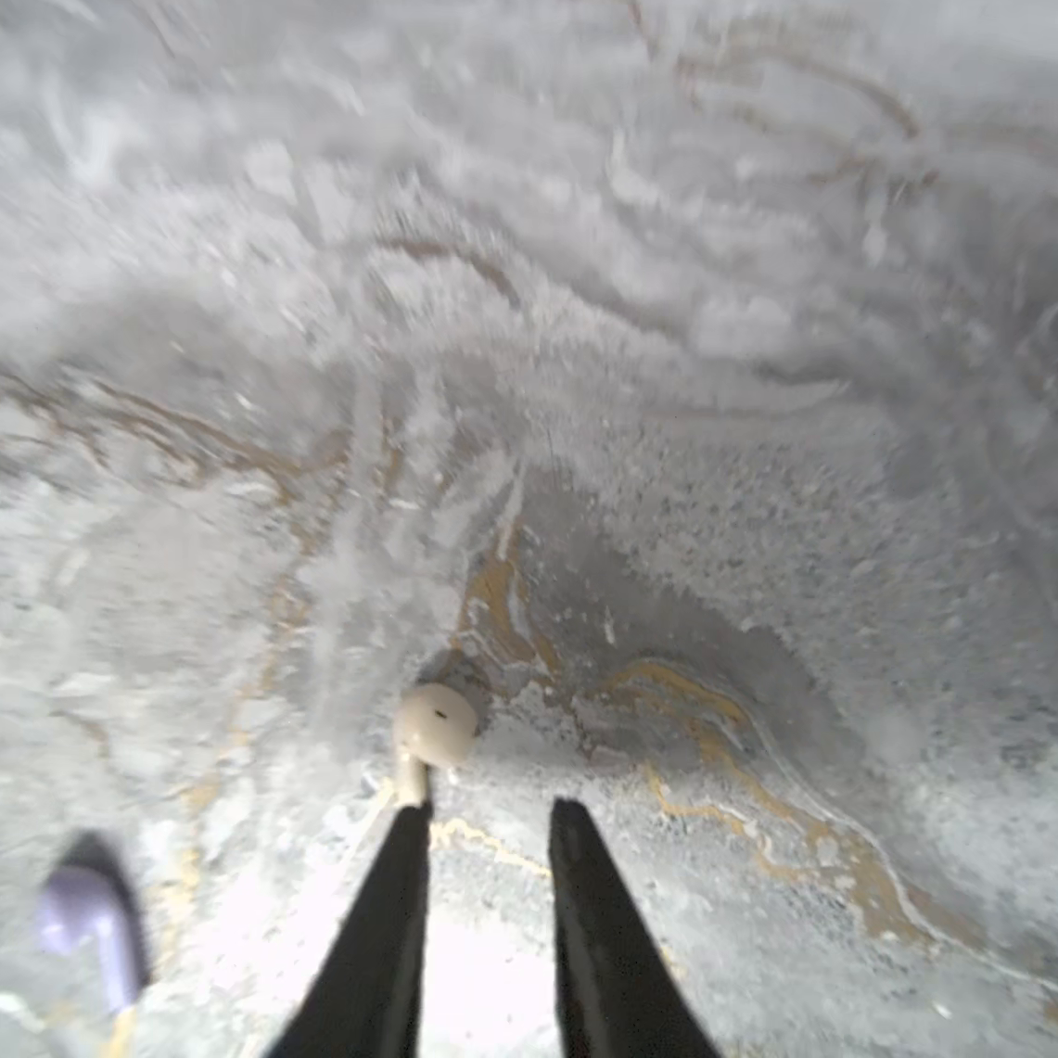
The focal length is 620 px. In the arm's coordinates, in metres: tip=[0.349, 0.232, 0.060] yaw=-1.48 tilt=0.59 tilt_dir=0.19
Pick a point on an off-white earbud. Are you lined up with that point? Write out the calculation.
Off-white earbud: pixel (434, 720)
Going straight down, the gripper lands at: (500, 749)
Offset right in the image ≈ -0.015 m
Offset up in the image ≈ 0.006 m
Image right, in the arm's axes = (cos(yaw), sin(yaw)) = (cos(-1.48), sin(-1.48)) = (0.091, -0.996)
Image up, in the arm's axes = (-sin(yaw), cos(yaw)) = (0.996, 0.091)
Move = offset right · image right + offset up · image up = -0.015 · (0.091, -0.996) + 0.006 · (0.996, 0.091) = (0.005, 0.015) m
Target = tip + move = (0.349, 0.232) + (0.005, 0.015) = (0.354, 0.247) m
Length of the move = √(0.005² + 0.015²) = 0.016 m
Lined up (within 0.02 m)? 0.016 < 0.02, so yes
